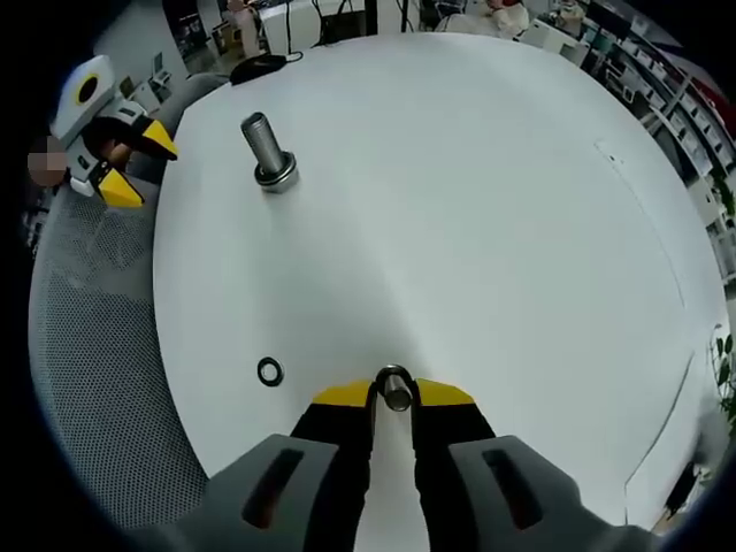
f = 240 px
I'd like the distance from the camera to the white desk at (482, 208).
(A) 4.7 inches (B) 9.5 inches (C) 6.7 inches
(C)
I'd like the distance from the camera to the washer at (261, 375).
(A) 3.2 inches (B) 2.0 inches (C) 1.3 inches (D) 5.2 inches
(D)
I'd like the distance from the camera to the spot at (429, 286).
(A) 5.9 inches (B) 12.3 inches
(A)
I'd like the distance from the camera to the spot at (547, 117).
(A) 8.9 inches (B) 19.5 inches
(A)
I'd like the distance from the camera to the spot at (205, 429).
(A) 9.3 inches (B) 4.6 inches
(B)
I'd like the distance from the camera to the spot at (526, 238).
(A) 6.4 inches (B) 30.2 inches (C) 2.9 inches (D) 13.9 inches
(A)
